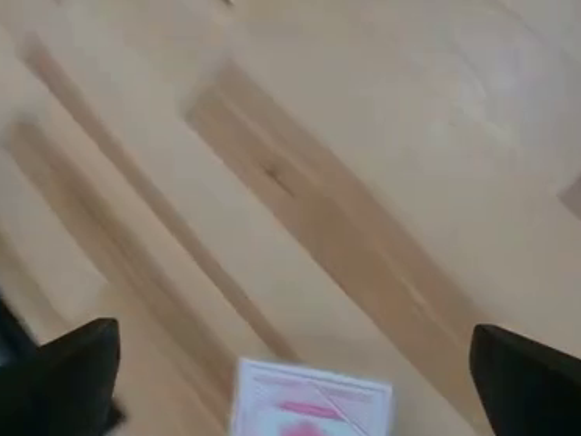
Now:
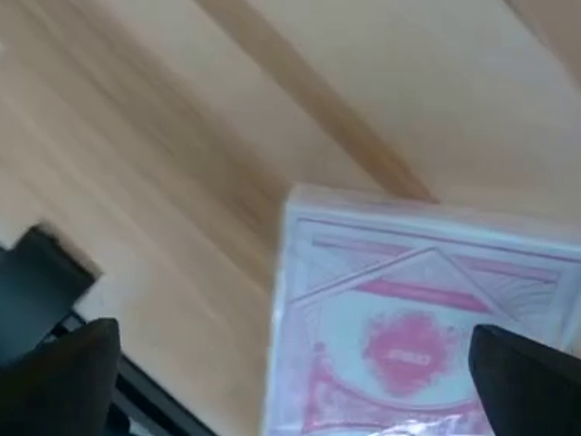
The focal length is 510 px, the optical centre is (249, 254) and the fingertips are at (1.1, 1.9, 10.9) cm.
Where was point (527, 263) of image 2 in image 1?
[356, 391]
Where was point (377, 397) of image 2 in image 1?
out of view
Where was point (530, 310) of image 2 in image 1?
[362, 419]
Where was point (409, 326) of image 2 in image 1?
[303, 430]
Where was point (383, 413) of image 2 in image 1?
out of view
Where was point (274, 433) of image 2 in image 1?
out of view
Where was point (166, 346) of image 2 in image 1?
out of view
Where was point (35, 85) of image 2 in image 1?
[119, 303]
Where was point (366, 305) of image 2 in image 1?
[279, 416]
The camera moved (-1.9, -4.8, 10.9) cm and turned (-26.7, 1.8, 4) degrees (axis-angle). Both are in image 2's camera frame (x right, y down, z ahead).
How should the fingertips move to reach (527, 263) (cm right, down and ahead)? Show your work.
In image 1: (356, 391)
Lens distortion: small
Without the rotation = (356, 391) rotated by (26.7, -1.8, -4) degrees = (339, 142)
Disparity in x = 339 − 527 = -188 px
Pixels from centre = 339 − 249 = 90 px
Depth = (focal length × move right − pixels from centre × move ahead) / disparity = (510 × (-1.9) − 90 × 10.9) / (-188) = (-969 − 981) / (-188) = -1950 / (-188) = 10.4 cm
Right of the camera = (x − centre x) × depth / focal length = (527 − 249) × 10.4 / 510 = 5.7 cm
Down from the camera = (y − centre y) × depth / focal length = (263 − 254) × 10.4 / 510 = 0.2 cm
From the fingertips = (right, down, depth) − fingertips = (5.7, 0.2, 10.4) − (1.1, 1.9, 10.9) = (4.6, -1.7, -0.5) cm
Between the fingers? maybe
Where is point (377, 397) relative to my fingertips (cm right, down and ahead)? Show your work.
In image 1: out of view, so can't triangulate
Depth by eye ≈ 12.7 cm
Right of the camera = (x − centre x) × depth / focal length = (377 − 249) × 12.7 / 510 = 3.2 cm
Down from the camera = (y − centre y) × depth / focal length = (397 − 254) × 12.7 / 510 = 3.6 cm
From the fingertips = (right, down, depth) − fingertips = (3.2, 3.6, 12.7) − (1.1, 1.9, 10.9) = (2.1, 1.7, 1.8) cm
Between the fingers? no
